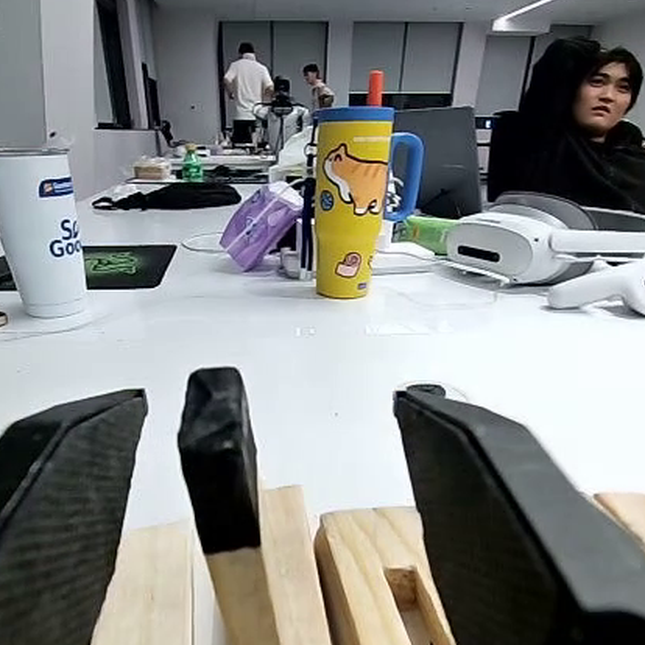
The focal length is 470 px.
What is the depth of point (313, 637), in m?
0.16
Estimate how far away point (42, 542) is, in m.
0.06
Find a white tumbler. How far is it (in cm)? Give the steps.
Pixel: (27, 181)
Edge pixels: (21, 149), (51, 317)
Apparent span = sqrt((51 - 21)^2 + (317 - 149)^2) = 171 px
True span ≈ 16.6 cm
Depth = focal length * true span / apparent span = 470 * 16.6 / 171 = 45.6 cm
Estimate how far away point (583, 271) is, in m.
0.59
